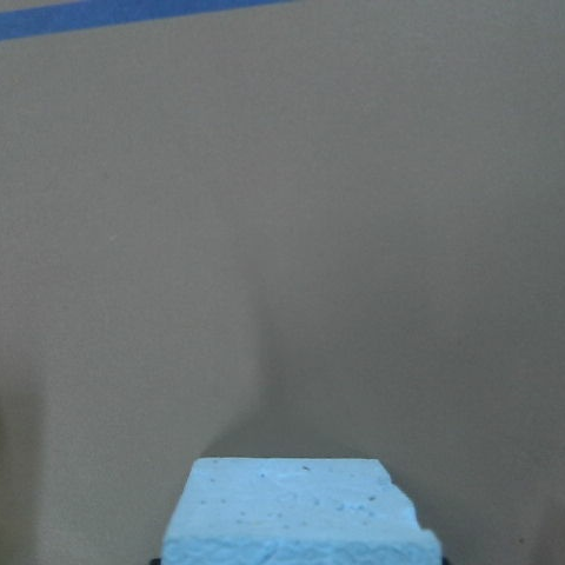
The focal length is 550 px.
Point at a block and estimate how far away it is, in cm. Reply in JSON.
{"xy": [246, 511], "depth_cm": 13.1}
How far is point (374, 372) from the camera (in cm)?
18.0
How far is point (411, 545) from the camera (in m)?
0.116
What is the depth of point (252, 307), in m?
0.182
